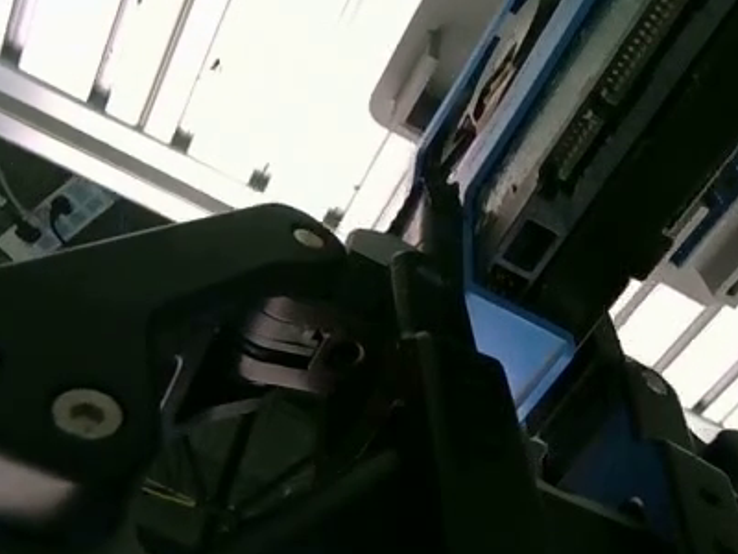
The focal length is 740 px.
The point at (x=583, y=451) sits 12 centimeters from the camera.
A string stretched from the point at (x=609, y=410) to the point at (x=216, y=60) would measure 27 centimeters.
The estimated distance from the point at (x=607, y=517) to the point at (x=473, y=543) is 3 centimeters.
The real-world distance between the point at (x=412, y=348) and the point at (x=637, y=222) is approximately 4 centimeters.
